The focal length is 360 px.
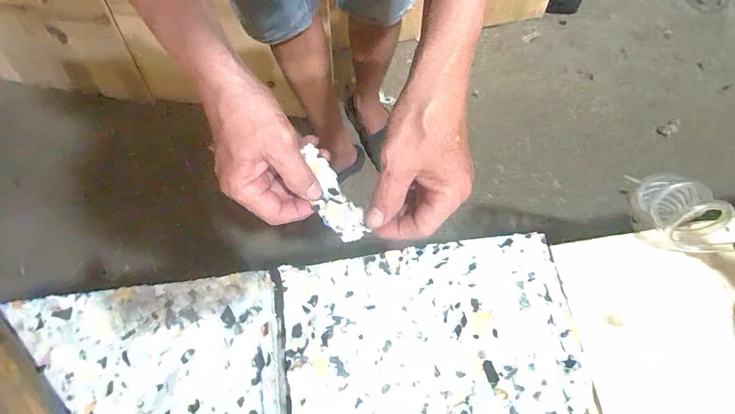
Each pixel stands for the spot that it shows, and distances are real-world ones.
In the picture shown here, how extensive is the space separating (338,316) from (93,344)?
0.205 meters

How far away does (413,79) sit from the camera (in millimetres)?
244

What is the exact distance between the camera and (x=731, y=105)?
0.959 m

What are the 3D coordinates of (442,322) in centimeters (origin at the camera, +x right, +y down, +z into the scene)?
(6.0, 9.3, 29.3)

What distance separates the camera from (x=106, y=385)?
0.291 metres

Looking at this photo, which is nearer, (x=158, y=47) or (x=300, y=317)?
(x=300, y=317)

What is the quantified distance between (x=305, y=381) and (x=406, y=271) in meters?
0.117

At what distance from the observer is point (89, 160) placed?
1.091 m

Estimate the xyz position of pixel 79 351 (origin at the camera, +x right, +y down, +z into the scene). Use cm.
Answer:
(-23.7, 11.9, 29.8)

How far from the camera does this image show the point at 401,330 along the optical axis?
0.958ft

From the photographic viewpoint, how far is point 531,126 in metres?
0.952

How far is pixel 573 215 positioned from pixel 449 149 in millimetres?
738

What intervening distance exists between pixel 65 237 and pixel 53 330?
938mm

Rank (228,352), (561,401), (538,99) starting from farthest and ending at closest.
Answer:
1. (538,99)
2. (228,352)
3. (561,401)

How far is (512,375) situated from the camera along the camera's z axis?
0.917ft

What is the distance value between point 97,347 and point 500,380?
326 millimetres

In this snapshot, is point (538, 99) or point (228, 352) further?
point (538, 99)

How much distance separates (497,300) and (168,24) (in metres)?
0.315

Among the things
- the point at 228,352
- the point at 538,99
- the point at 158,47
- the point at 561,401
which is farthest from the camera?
the point at 538,99

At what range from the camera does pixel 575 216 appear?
0.846 metres

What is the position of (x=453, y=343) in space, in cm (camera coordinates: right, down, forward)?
(6.8, 10.8, 28.7)

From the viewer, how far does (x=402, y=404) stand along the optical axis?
0.276 meters

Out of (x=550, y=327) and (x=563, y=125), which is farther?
(x=563, y=125)
